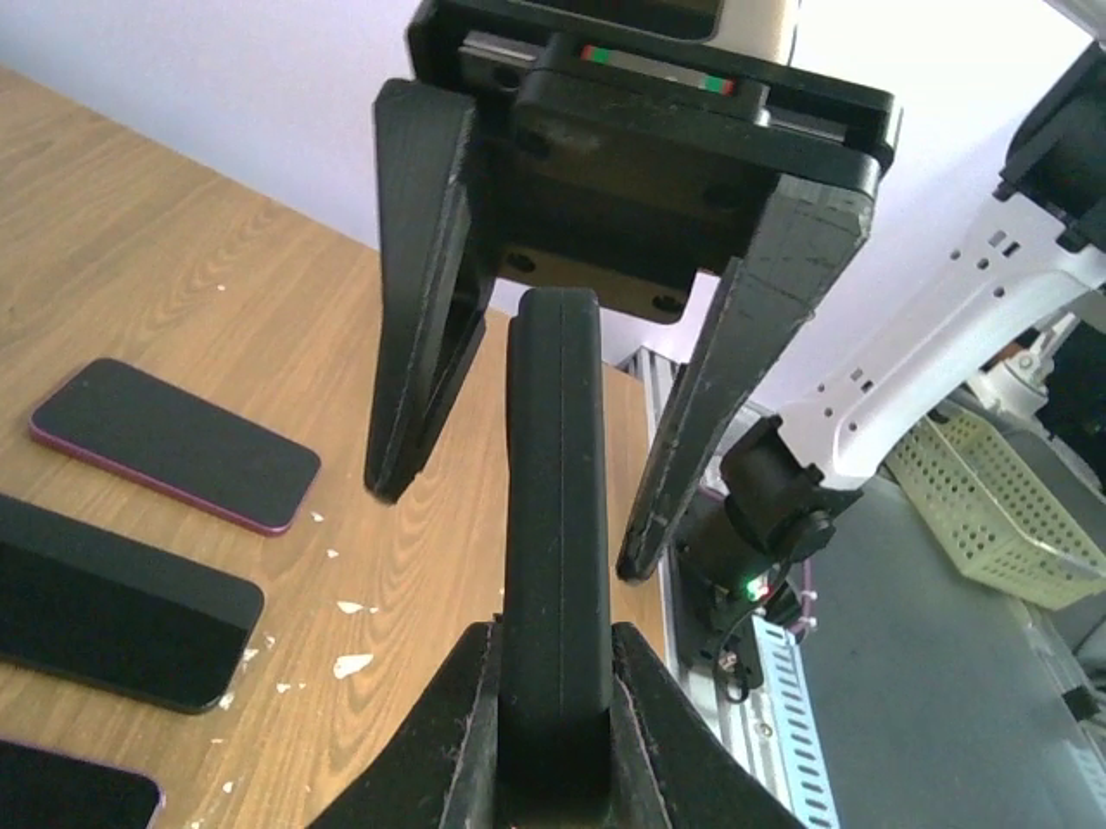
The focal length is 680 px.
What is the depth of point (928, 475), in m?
0.829
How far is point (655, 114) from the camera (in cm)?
12.9
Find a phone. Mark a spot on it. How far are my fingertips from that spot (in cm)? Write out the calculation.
Where the fingertips would meet: at (555, 664), depth ≈ 9.5 cm
Phone: at (116, 418), depth ≈ 38.2 cm
Forward = object depth − fingertip depth = 38.2 − 9.5 = 28.7 cm
Right of the fingertips ≈ -24.8 cm
Down from the fingertips ≈ -3.6 cm
Distance = √(forward² + right² + down²) = √(28.7² + (-24.8)² + (-3.6)²) = 38.1 cm
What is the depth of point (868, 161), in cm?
12.6
